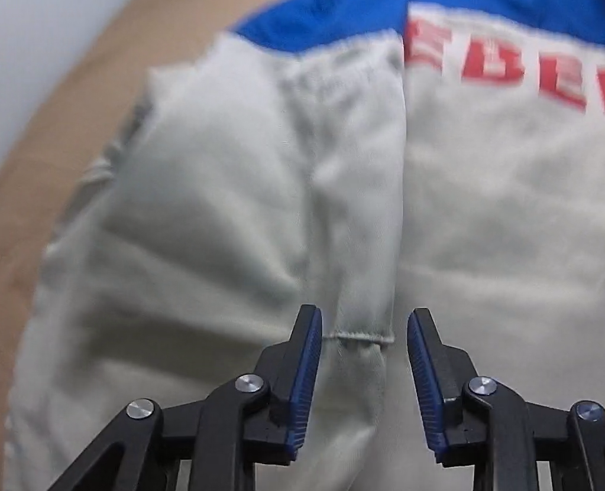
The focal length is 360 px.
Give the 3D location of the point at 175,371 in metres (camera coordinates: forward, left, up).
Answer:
(0.167, 0.064, -0.063)

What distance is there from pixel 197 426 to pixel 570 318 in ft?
0.543

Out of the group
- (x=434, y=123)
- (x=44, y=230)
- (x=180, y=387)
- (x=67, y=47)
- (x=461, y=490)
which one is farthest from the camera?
(x=67, y=47)

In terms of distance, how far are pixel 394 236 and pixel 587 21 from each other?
0.911ft

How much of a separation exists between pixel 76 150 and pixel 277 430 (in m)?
0.316

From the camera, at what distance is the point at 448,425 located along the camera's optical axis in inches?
2.65

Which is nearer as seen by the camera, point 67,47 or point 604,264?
point 604,264

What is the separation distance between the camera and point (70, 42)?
0.364 m

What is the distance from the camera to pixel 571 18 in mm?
203

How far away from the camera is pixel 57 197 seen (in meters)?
0.263

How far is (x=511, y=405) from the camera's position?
0.064 metres

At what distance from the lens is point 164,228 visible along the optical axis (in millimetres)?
169

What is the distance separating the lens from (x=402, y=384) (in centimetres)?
15.0

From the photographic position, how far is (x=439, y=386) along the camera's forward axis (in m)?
0.075

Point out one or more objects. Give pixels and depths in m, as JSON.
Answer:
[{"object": "sleeve", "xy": [356, 194], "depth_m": 0.164}, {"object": "jacket", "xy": [534, 223], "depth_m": 0.162}]

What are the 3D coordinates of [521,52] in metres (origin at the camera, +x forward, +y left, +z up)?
(0.207, -0.158, 0.142)

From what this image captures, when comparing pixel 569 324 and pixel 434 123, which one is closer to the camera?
pixel 569 324

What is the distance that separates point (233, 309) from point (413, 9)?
0.262m
